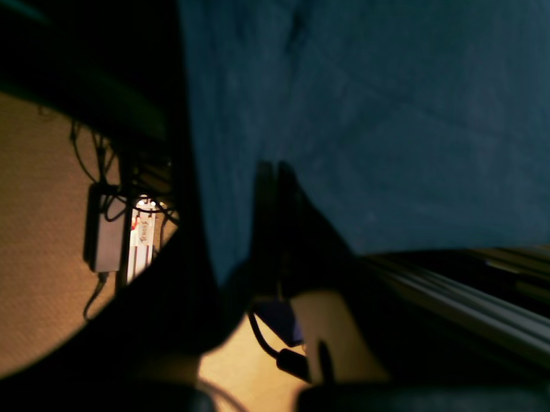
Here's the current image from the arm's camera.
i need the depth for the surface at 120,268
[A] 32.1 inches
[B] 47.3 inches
[A]

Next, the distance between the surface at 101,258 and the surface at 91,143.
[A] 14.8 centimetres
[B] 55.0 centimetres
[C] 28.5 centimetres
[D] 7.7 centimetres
[C]

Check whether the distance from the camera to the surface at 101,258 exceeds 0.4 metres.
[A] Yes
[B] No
[A]

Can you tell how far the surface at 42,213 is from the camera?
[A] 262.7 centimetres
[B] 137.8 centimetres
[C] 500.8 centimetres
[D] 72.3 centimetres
[D]

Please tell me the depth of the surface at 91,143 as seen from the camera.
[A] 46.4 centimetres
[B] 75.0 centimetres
[B]

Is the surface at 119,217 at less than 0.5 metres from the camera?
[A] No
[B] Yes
[A]

